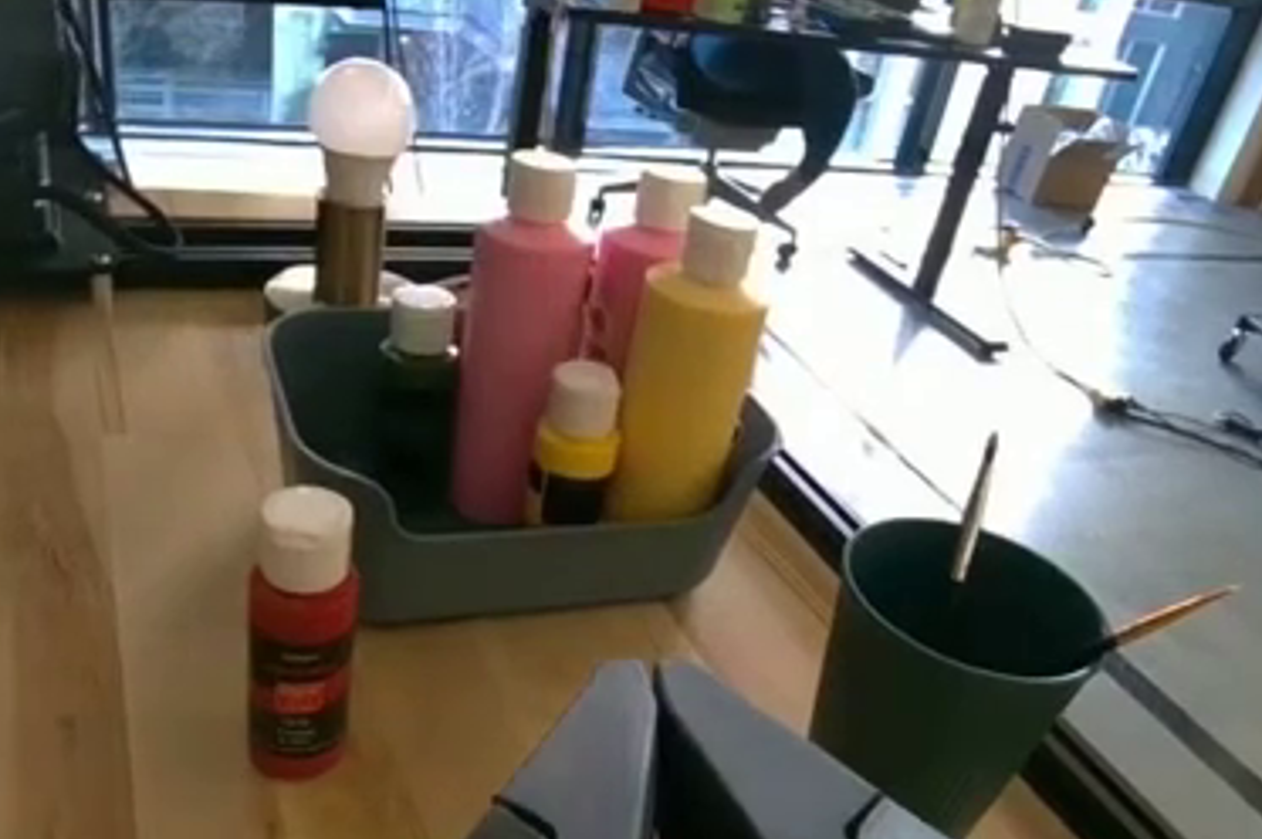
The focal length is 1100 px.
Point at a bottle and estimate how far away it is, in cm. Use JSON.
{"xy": [695, 339], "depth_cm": 42.1}
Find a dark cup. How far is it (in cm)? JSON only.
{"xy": [952, 678], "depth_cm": 31.0}
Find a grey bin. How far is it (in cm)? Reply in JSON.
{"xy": [448, 573], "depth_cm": 42.6}
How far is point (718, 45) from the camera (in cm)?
270.3
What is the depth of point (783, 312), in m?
3.116
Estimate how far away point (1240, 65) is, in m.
4.657
